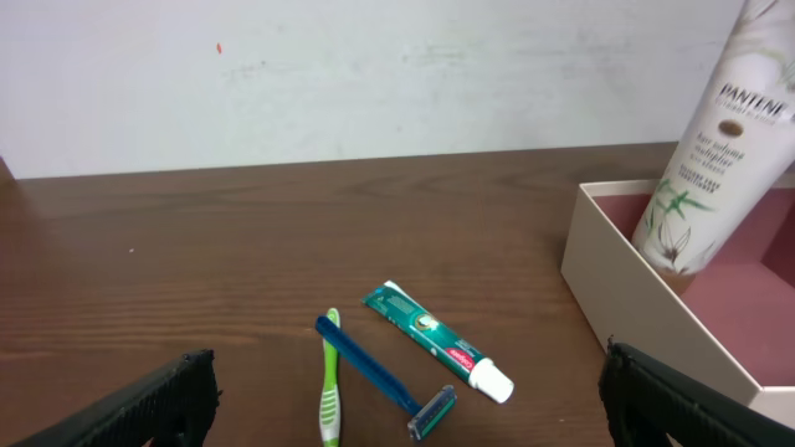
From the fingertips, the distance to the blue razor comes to 17 cm.
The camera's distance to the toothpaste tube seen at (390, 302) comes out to 33 cm.
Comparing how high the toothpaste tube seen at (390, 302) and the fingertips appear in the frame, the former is higher.
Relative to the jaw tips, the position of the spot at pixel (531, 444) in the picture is lower.
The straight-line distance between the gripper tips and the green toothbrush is 18 cm.
